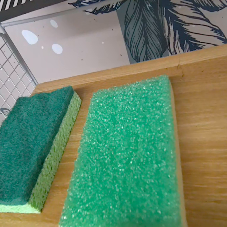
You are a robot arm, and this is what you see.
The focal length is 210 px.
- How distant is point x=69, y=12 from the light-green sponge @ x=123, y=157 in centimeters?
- Approx. 37.0 centimeters
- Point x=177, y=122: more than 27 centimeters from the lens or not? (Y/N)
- N
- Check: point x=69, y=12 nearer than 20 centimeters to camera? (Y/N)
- N
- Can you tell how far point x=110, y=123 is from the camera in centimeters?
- Approx. 15.8 centimeters
